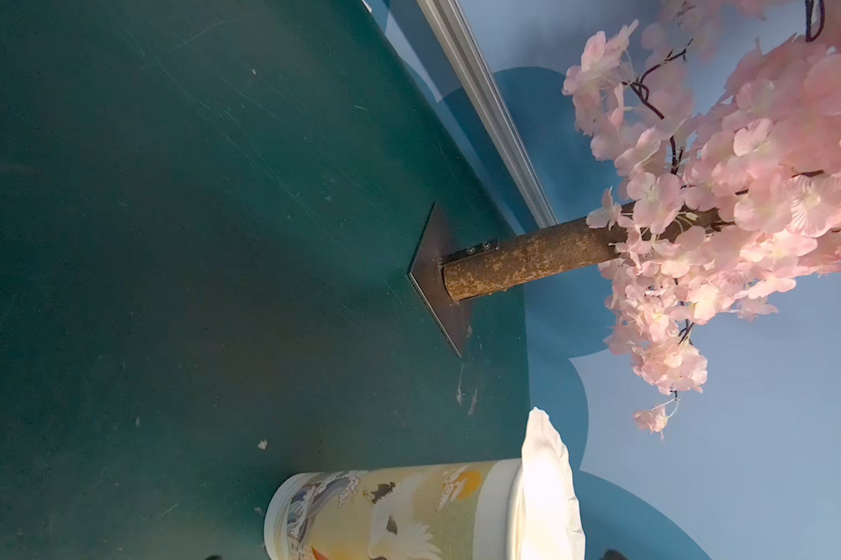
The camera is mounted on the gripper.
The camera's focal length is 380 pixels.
Hey, is the crane-print cup within 5 centimetres of your fingertips right now?
no
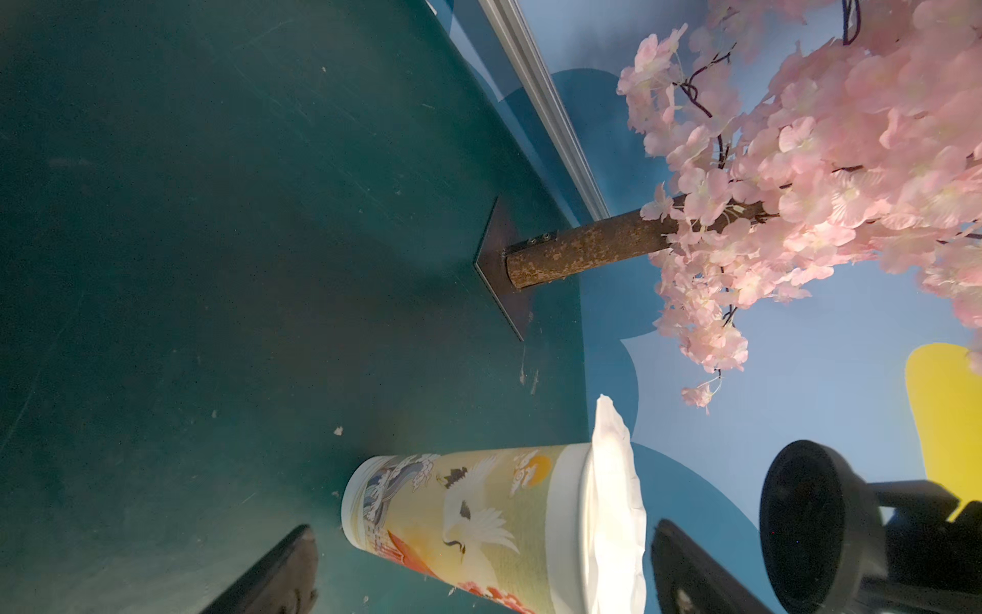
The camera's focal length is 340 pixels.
Hey, is the crane-print cup within 10 centimetres of your fingertips right now?
yes
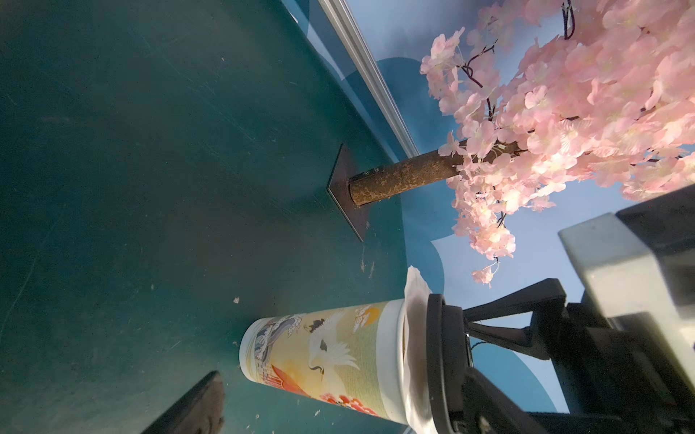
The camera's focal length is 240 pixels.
Hey, is the crane-print cup within 4.2 centimetres of your fingertips right now?
no
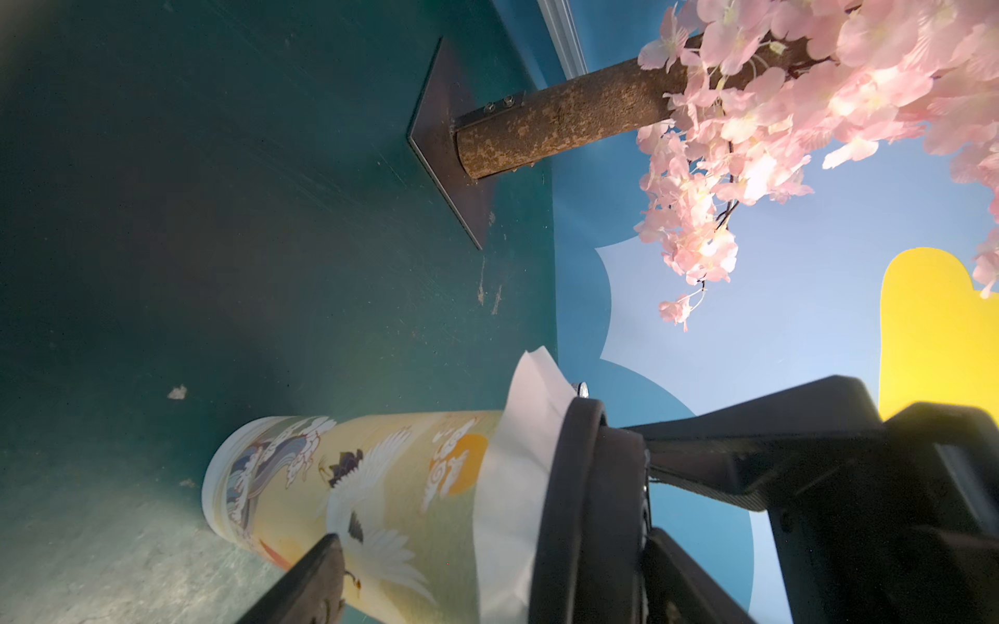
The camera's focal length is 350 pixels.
Hey, is the dark base plate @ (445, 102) within 20 centimetres of your fingertips right now?
no
